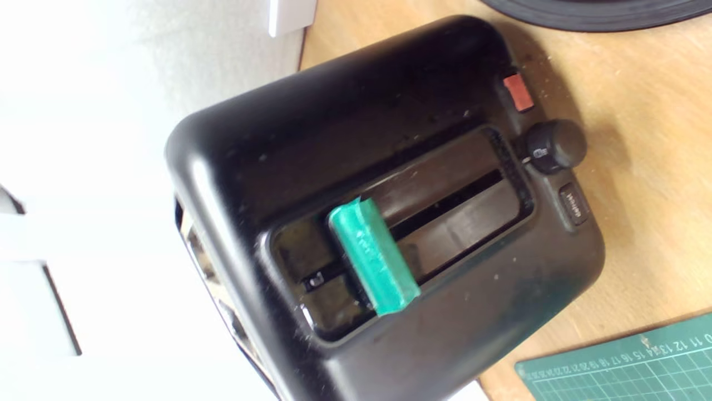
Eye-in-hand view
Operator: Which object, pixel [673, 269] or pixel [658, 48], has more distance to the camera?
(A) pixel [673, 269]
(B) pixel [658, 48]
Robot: A
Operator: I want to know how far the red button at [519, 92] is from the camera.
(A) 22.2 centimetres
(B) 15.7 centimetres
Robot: A
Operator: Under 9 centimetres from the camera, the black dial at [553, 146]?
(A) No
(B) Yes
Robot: A
